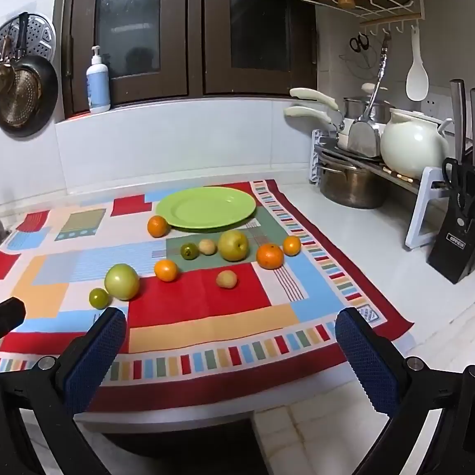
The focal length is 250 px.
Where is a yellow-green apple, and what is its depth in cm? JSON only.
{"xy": [233, 245], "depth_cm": 38.4}
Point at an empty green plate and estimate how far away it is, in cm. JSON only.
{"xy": [206, 207], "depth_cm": 58.1}
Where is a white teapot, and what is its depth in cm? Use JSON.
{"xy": [413, 149], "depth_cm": 35.7}
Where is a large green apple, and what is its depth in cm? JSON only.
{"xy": [121, 281], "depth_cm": 30.7}
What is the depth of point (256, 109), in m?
0.626
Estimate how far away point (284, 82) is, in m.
0.660
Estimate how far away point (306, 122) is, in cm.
67.2
